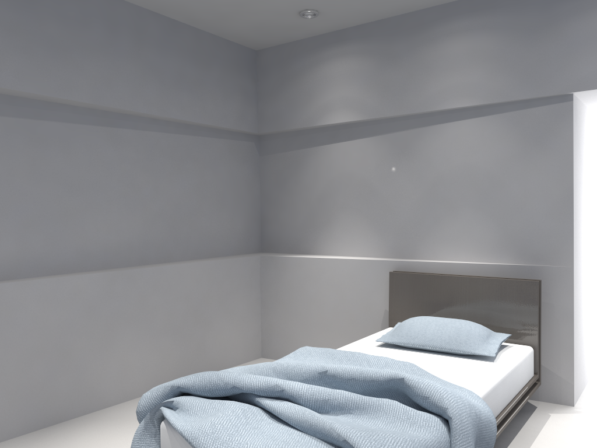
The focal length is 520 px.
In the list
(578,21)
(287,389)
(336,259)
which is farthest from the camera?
(336,259)

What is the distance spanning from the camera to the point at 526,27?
3.39 meters

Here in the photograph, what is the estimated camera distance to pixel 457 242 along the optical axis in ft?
12.3

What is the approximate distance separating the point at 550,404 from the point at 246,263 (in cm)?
247

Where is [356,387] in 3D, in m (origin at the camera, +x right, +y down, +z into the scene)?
(0.25, 0.71, 2.24)

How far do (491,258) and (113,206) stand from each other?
267 centimetres

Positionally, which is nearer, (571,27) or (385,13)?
(571,27)

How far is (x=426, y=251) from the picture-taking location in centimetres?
389

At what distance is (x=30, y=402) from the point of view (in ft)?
10.0

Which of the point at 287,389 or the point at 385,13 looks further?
the point at 385,13

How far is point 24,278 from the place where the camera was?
314 centimetres

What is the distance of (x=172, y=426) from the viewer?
1974 mm

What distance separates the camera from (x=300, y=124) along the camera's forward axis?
445 cm

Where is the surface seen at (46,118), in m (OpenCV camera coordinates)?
(-1.58, -0.67, 3.25)

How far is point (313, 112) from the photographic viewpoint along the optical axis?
436 centimetres

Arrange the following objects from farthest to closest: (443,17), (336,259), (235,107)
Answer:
(235,107), (336,259), (443,17)

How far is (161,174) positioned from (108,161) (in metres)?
0.46

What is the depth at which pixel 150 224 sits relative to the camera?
12.7 ft

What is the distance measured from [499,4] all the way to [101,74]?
2.70 m

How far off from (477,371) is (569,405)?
3.56ft

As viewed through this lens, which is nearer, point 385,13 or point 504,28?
point 504,28

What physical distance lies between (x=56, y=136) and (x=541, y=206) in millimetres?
3175

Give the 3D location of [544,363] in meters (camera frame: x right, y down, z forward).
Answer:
(1.62, 0.91, 3.40)
